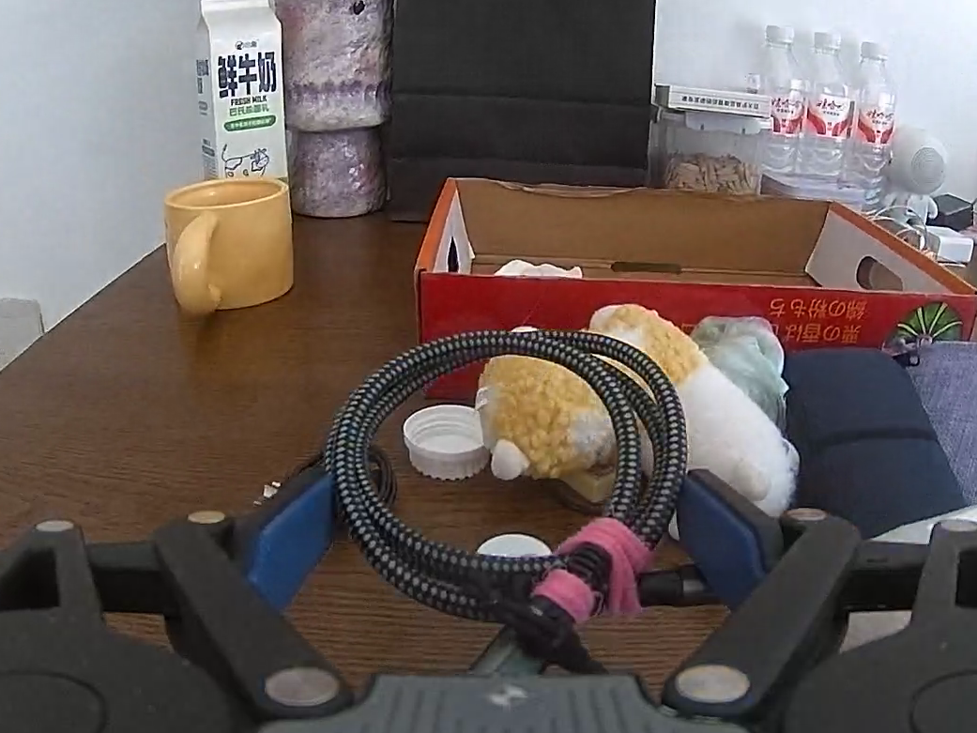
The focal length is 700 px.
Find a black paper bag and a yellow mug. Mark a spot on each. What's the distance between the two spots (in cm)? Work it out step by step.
Black paper bag: pixel (526, 7), depth ≈ 63.4 cm
Yellow mug: pixel (229, 239), depth ≈ 45.5 cm
Difference in the image plane ≈ 32.1 cm
Depth difference = 63.4 - 45.5 = 17.9 cm
Distance = √(difference in the image plane² + depth difference²) = √(32.1² + 17.9²) = 36.8 cm
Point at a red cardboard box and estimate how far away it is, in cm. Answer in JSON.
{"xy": [802, 265], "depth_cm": 57.8}
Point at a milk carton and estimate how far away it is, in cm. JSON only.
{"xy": [239, 87], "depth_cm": 59.9}
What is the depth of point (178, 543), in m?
0.09
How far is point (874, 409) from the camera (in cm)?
28.2
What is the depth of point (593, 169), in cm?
68.6
